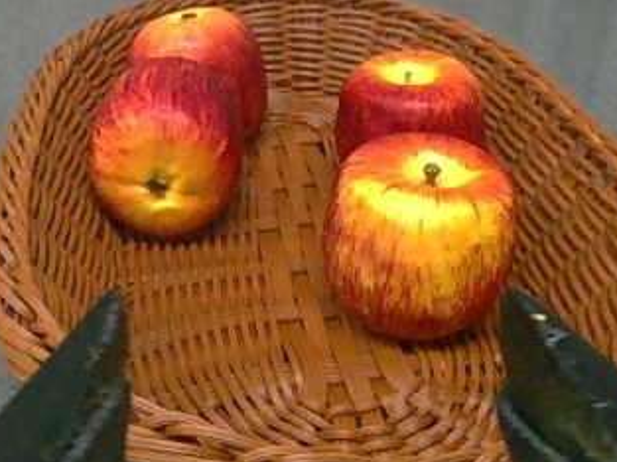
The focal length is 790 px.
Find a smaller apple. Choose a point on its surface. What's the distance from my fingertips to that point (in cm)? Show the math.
Where the fingertips would meet: pixel (297, 302), depth ≈ 10.2 cm
Smaller apple: pixel (411, 89), depth ≈ 33.4 cm
Ahead = object depth - fingertip depth = 33.4 - 10.2 = 23.2 cm
Right of the fingertips ≈ 6.9 cm
Down from the fingertips ≈ -4.1 cm
Straight-line distance = √(ahead² + right² + down²) = √(23.2² + 6.9² + (-4.1)²) = 24.5 cm
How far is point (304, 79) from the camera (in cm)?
46.1
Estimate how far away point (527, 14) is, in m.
0.629
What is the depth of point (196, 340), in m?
0.285
